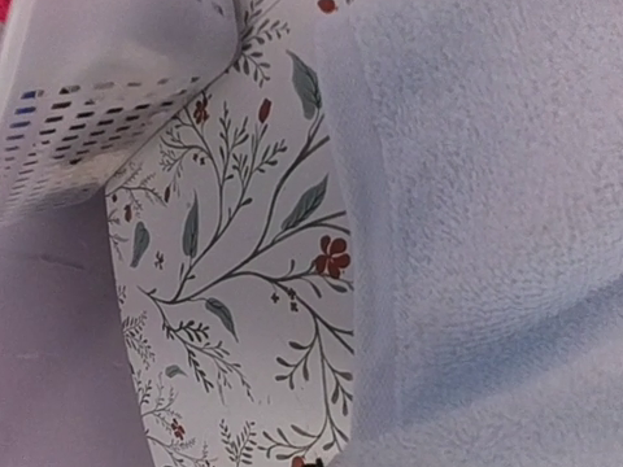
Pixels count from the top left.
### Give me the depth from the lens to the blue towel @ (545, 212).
About 10.5 centimetres

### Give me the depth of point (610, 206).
About 9.3 centimetres

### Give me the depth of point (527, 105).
About 10.8 centimetres

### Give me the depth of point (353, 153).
About 14.8 centimetres

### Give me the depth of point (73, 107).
About 14.4 centimetres

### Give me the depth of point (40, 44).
About 9.8 centimetres

